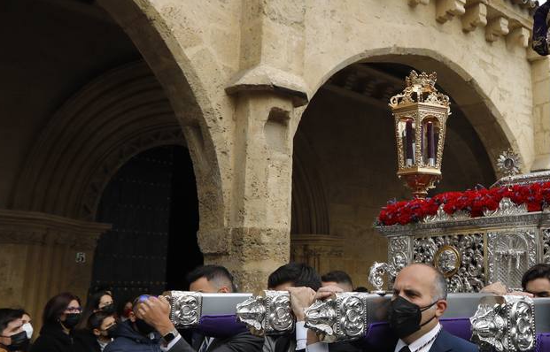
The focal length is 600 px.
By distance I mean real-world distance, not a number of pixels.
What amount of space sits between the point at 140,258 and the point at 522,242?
6.17 m

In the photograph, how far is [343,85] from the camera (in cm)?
1053

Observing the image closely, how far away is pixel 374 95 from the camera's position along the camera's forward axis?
36.2ft

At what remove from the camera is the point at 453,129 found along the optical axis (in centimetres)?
1152

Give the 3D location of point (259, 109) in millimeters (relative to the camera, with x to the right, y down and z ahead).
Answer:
(-117, -611, 5692)

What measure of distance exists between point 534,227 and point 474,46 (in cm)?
487

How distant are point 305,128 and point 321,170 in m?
0.74

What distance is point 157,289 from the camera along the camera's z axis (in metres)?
9.29

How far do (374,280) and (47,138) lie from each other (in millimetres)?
4665

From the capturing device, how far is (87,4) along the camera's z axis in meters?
8.19

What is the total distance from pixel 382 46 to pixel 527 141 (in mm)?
3162

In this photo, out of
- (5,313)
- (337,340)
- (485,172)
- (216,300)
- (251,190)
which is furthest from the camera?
(485,172)

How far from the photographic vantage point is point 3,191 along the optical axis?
7.55 m

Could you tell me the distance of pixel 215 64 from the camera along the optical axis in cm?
580

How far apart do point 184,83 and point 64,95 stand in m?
2.97

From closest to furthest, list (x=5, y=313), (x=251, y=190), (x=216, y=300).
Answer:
(x=216, y=300) < (x=5, y=313) < (x=251, y=190)

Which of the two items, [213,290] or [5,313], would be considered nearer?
[213,290]

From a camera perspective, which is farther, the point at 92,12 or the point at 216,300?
the point at 92,12

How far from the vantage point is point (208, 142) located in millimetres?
5627

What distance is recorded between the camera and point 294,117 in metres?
5.98

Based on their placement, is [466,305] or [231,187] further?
[231,187]

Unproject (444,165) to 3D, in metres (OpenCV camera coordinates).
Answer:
(3.51, -0.21, 12.00)

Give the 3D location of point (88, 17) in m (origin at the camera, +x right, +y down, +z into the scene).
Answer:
(-2.34, -2.02, 8.28)
